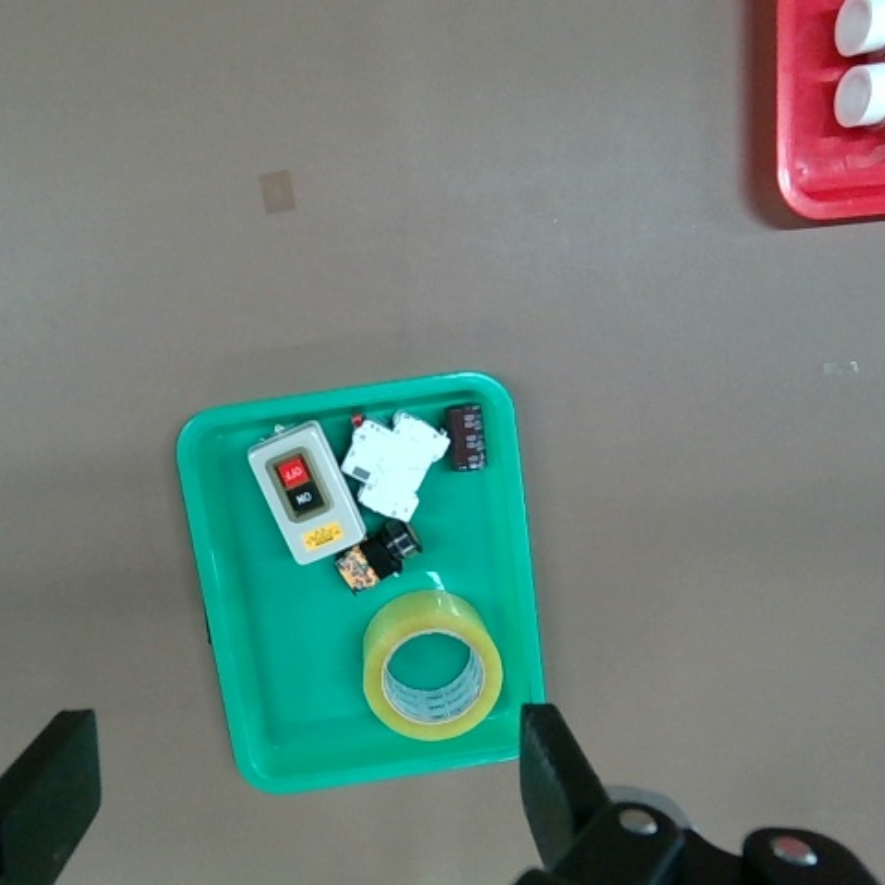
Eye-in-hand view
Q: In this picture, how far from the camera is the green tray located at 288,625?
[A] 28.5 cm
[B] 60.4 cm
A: [B]
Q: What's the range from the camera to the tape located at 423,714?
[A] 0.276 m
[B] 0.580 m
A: [B]
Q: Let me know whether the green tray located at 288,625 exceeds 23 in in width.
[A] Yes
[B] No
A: [B]
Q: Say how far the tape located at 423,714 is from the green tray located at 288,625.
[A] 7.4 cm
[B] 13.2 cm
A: [B]
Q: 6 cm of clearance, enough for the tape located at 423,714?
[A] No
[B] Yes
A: [A]
